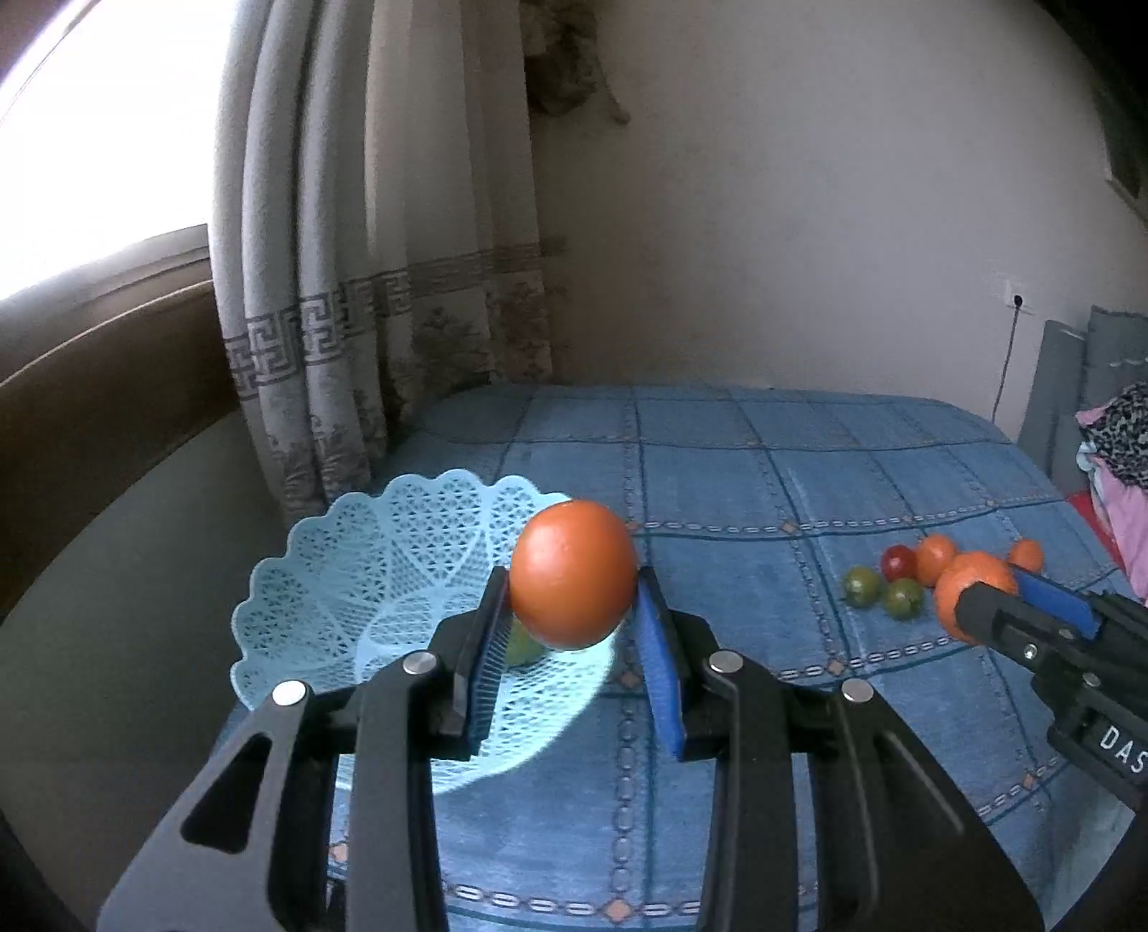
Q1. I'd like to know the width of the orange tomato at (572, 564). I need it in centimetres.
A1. 3.3

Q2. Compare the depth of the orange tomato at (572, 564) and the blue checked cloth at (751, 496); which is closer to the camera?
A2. orange tomato

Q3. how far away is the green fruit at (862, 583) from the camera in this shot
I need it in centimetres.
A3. 23.8

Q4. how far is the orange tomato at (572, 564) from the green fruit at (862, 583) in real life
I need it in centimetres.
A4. 23.9

